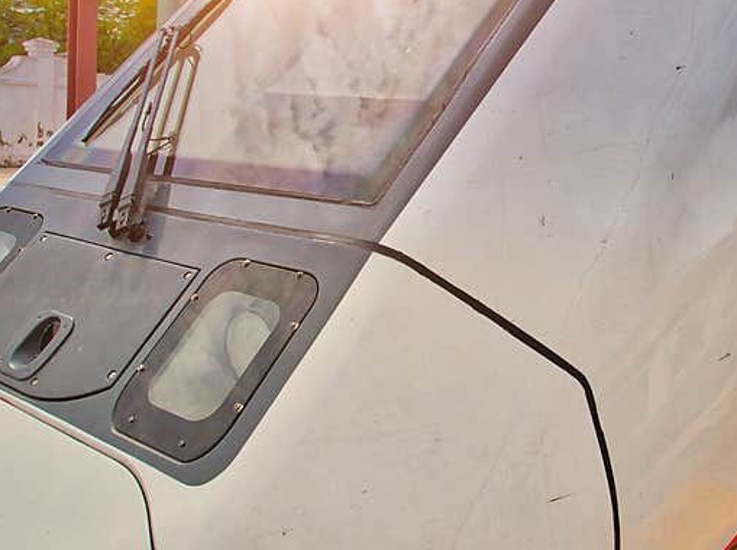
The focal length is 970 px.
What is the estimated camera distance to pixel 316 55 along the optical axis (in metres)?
2.19

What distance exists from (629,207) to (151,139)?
1099 mm

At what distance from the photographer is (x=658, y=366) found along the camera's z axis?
1.74 m

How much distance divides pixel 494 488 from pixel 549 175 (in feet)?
1.82

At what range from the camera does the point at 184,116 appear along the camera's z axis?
230cm

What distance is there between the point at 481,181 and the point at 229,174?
630mm

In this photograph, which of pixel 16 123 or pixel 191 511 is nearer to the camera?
pixel 191 511

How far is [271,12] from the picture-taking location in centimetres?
238

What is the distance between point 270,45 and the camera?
7.62ft

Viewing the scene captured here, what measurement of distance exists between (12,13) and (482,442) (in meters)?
37.4

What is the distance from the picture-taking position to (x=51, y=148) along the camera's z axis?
2.71 meters

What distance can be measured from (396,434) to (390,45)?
0.90 m

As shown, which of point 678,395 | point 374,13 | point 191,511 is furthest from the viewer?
point 374,13

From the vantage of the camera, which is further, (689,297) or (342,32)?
(342,32)

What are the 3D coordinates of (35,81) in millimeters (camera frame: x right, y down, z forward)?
(-6047, -3534, 18072)

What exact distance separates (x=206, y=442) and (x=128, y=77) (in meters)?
1.48

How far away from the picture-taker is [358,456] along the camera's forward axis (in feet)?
4.84

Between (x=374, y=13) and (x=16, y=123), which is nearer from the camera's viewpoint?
(x=374, y=13)

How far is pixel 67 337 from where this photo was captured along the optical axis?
6.31 ft

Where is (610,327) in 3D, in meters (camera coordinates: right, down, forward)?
(0.43, 0.09, 1.68)

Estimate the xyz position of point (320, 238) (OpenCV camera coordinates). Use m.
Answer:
(-0.08, -0.07, 1.72)

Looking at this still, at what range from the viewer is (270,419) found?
4.87 feet

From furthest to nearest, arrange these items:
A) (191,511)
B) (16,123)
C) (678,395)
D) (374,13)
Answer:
(16,123) → (374,13) → (678,395) → (191,511)
